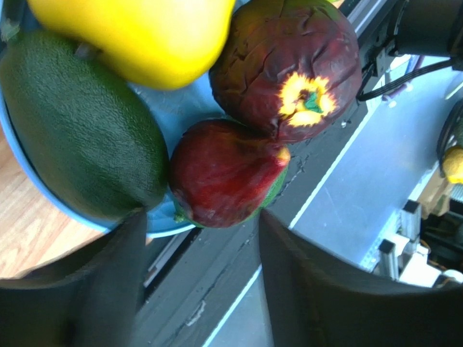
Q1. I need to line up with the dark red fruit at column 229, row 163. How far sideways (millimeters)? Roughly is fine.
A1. right by 11

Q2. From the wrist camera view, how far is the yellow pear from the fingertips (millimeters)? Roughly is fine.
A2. 81

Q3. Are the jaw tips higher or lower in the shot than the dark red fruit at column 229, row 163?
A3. lower

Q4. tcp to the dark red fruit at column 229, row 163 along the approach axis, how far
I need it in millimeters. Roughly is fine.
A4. 7

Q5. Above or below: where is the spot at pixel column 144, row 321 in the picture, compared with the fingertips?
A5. below

